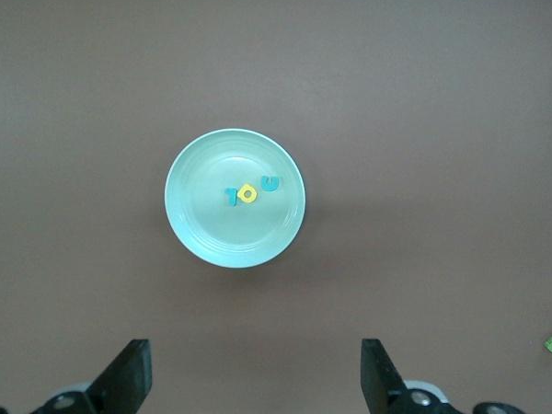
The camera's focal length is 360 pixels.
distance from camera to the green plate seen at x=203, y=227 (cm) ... 53.0
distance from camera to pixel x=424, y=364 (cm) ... 56.3
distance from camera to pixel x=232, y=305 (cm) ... 55.5
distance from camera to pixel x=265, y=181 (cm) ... 51.2
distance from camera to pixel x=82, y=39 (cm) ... 49.5
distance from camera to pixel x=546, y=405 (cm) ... 57.0
